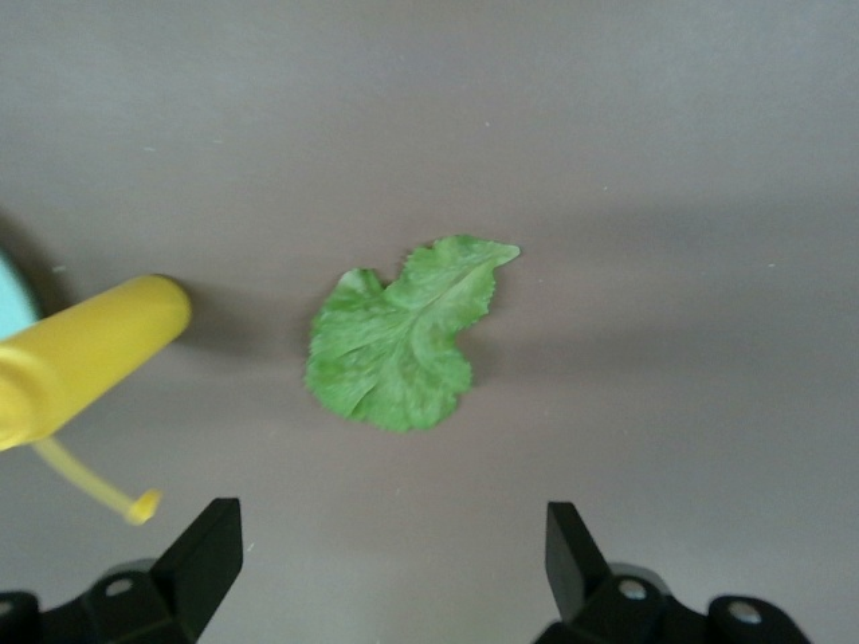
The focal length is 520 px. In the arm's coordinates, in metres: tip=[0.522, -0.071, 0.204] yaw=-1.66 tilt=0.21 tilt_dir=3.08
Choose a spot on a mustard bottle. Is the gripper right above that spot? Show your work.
Mustard bottle: pixel (82, 356)
Where the gripper would land: (411, 322)
Offset right in the image ≈ -0.155 m
Offset up in the image ≈ 0.017 m, ignoring height (the point only appears below the landing spot because of the viewpoint)
Image right, in the arm's axes = (cos(yaw), sin(yaw)) = (cos(-1.66), sin(-1.66)) = (-0.089, -0.996)
Image up, in the arm's axes = (-sin(yaw), cos(yaw)) = (0.996, -0.089)
Move = offset right * image right + offset up * image up = -0.155 * (-0.089, -0.996) + 0.017 * (0.996, -0.089) = (0.031, 0.153) m
Goal = tip + move = (0.522, -0.071) + (0.031, 0.153) = (0.553, 0.082) m
Length of the move = sqrt(0.031^2 + 0.153^2) = 0.156 m
Lined up (within 0.02 m)? 0.156 >= 0.02, so no
